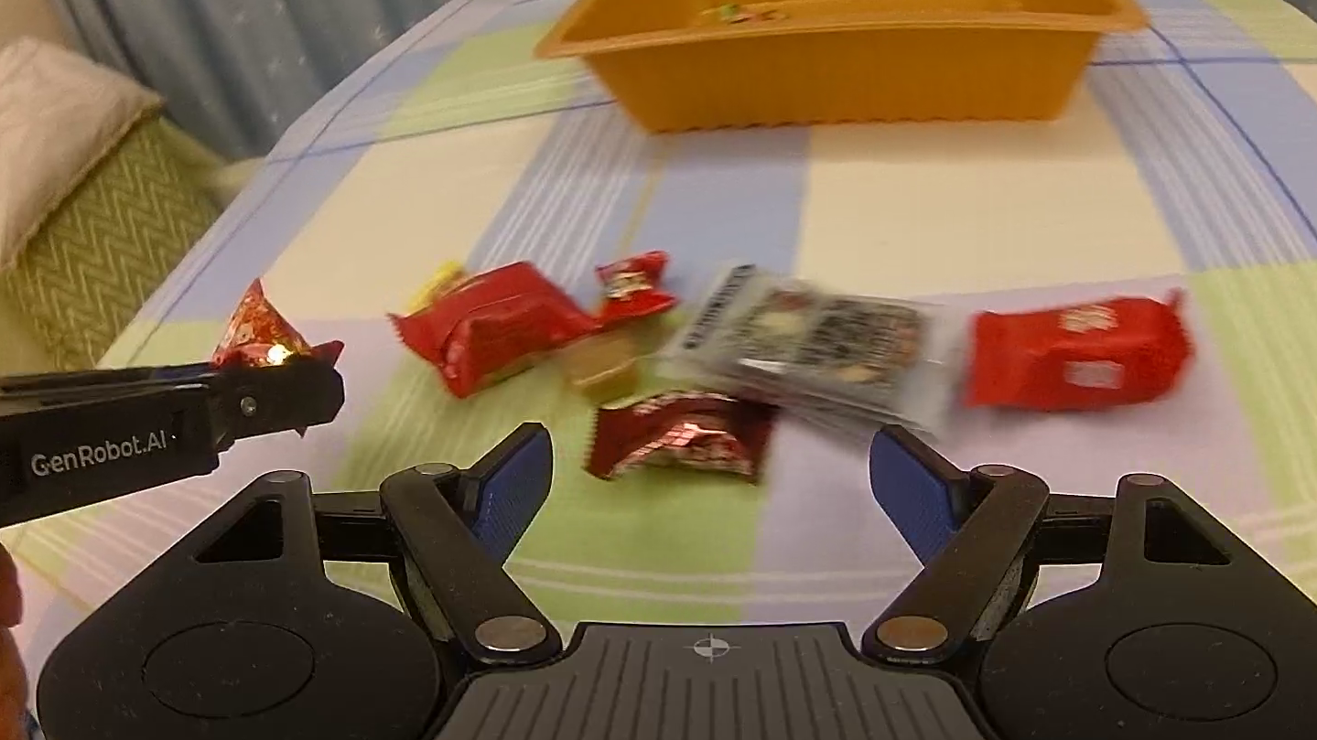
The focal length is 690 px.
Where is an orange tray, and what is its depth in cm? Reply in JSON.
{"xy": [850, 70], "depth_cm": 28.4}
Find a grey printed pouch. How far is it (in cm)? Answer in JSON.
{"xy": [809, 359], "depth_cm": 18.5}
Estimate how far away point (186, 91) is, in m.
1.004
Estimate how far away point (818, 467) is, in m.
0.181
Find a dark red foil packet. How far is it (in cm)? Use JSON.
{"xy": [681, 436], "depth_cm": 17.8}
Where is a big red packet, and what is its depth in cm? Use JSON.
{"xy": [489, 336], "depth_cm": 21.3}
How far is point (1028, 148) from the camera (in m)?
0.276
